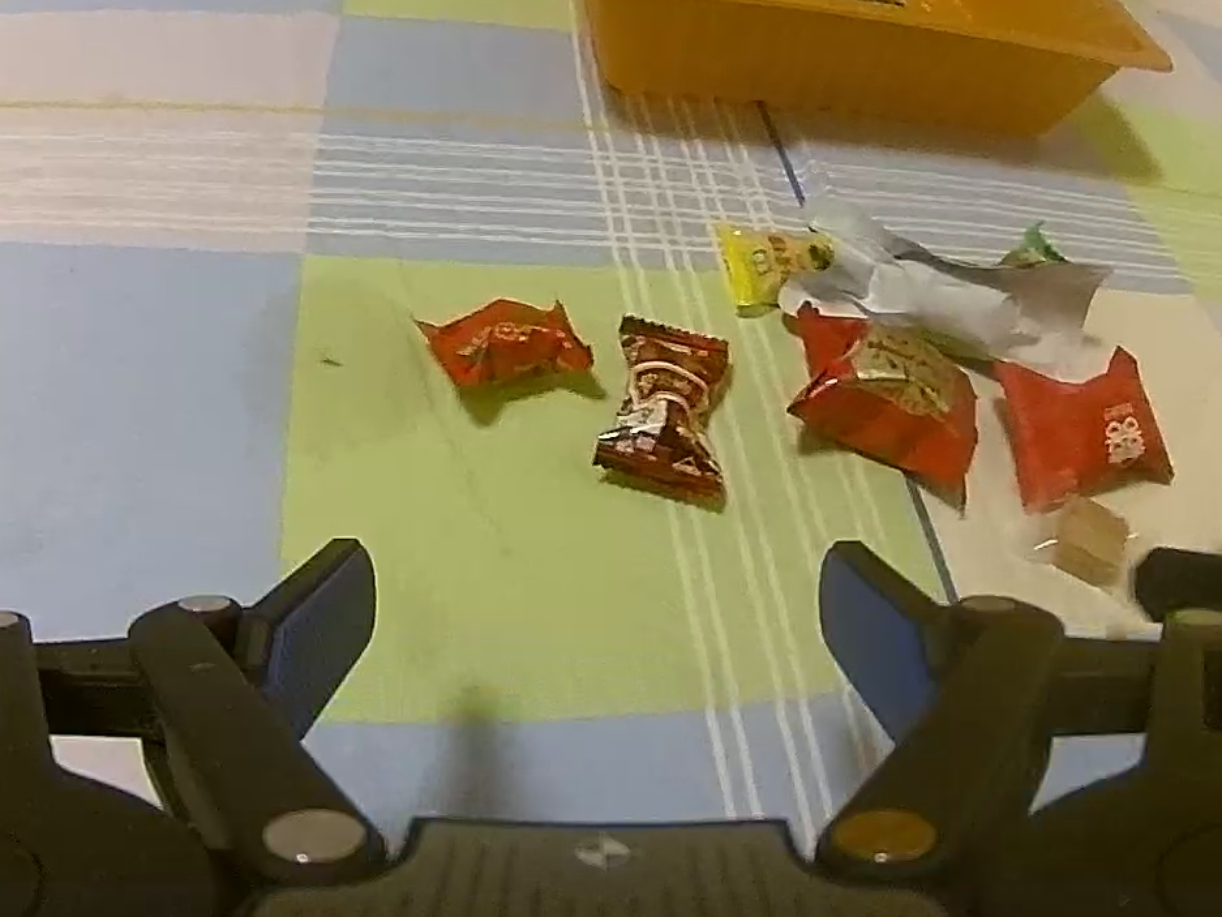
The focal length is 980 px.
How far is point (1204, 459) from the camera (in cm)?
29.2
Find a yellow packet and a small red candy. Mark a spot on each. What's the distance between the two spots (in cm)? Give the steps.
Yellow packet: pixel (759, 264), depth ≈ 30.9 cm
Small red candy: pixel (506, 339), depth ≈ 25.6 cm
Difference across the image ≈ 7.9 cm
Depth difference = 30.9 - 25.6 = 5.3 cm
Distance = √(difference across the image² + depth difference²) = √(7.9² + 5.3²) = 9.5 cm
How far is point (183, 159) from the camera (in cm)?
30.9
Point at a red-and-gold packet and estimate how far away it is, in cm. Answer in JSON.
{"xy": [659, 445], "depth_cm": 24.9}
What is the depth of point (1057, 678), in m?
0.085
